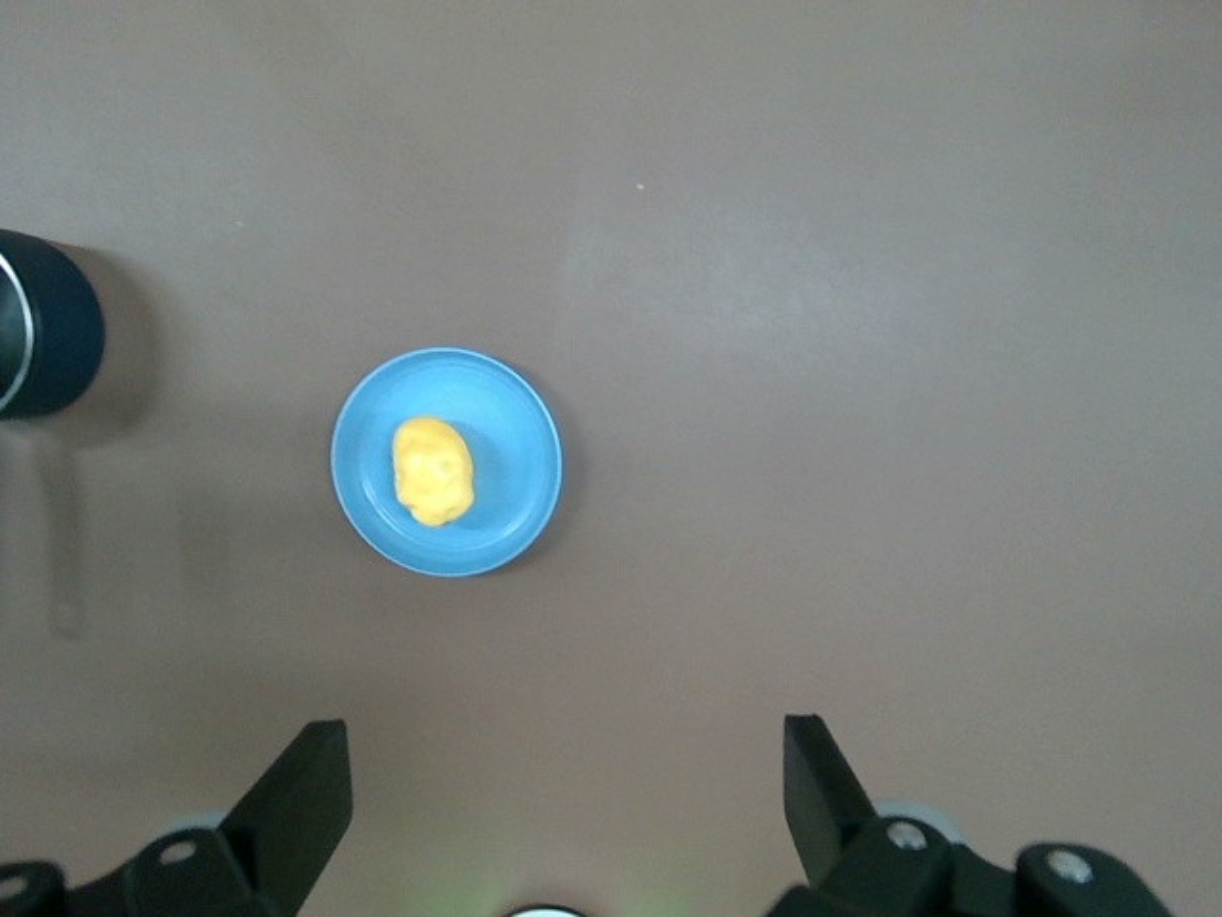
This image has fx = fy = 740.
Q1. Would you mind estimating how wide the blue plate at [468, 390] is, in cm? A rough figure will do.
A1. About 20 centimetres across.

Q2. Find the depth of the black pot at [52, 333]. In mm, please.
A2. Its depth is about 577 millimetres.

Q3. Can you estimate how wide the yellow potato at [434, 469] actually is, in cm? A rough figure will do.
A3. 6 centimetres

